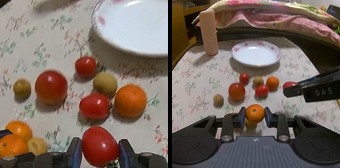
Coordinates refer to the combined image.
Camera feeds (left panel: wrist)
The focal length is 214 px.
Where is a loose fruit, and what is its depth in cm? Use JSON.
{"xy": [94, 106], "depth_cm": 23.3}
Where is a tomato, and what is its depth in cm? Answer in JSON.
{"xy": [100, 146], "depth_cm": 13.3}
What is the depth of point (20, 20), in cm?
39.3
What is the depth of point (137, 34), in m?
0.307
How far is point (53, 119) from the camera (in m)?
0.259
